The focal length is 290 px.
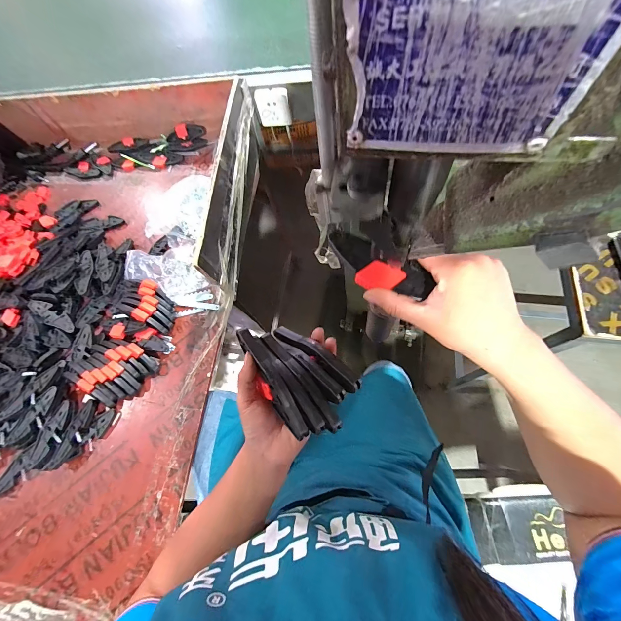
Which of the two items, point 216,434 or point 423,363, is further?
point 423,363

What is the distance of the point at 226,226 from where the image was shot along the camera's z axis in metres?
0.650

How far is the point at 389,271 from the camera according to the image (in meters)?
0.272

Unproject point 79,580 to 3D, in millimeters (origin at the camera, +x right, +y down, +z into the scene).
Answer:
(-398, 465, 501)

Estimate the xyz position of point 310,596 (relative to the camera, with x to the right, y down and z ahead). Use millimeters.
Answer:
(0, 200, 203)

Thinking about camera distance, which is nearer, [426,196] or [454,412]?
[426,196]

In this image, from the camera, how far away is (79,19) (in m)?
1.048

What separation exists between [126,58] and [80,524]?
5.018 ft

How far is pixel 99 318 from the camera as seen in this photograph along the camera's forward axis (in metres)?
0.697

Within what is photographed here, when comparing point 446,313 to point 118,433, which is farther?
point 118,433

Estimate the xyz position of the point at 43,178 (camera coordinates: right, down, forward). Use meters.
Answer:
(-0.831, -0.411, 0.905)

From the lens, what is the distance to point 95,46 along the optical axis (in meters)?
1.114

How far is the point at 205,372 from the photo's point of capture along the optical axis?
0.619m

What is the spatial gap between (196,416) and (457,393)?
1.019m

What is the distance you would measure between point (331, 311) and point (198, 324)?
0.789 m

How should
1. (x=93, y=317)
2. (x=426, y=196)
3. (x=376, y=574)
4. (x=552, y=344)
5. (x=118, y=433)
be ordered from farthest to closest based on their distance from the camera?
1. (x=93, y=317)
2. (x=118, y=433)
3. (x=552, y=344)
4. (x=376, y=574)
5. (x=426, y=196)

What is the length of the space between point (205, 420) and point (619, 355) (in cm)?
179.0

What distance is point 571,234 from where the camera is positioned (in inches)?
5.29

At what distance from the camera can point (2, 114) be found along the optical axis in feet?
2.901

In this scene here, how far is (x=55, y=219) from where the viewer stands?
827 mm

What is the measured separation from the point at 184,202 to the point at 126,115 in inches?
14.53

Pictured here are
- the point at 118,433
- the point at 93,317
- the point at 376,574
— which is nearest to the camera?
the point at 376,574

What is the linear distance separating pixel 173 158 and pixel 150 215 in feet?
1.024
